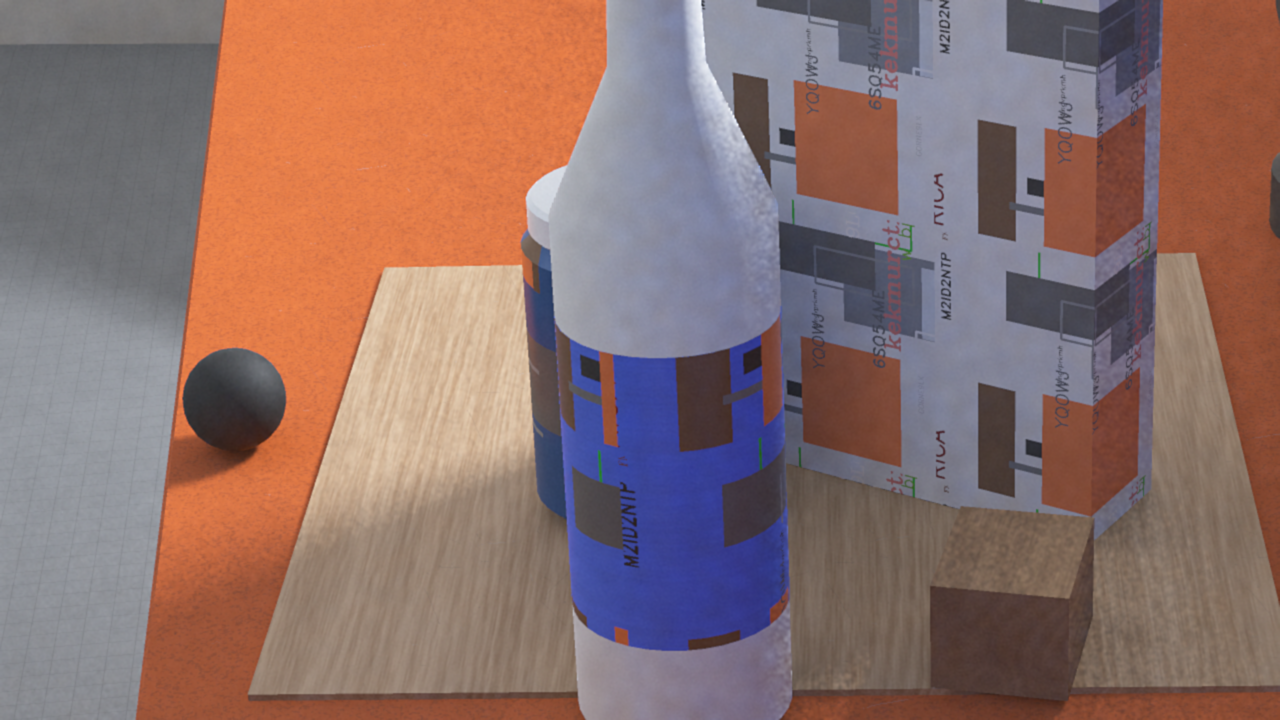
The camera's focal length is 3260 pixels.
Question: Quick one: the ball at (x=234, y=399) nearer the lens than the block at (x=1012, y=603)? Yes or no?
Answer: no

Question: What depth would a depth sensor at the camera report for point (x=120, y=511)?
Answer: roughly 2.84 m

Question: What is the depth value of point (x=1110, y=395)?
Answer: roughly 1.23 m

